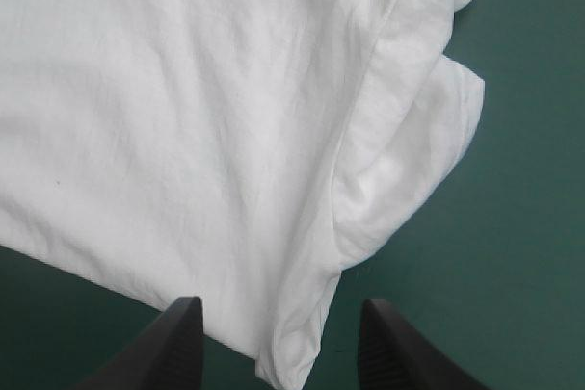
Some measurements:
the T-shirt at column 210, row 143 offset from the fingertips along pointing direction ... 0.180 metres
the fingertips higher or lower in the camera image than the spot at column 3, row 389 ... higher
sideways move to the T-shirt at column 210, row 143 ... left by 0.041 metres
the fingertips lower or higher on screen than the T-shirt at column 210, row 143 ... lower
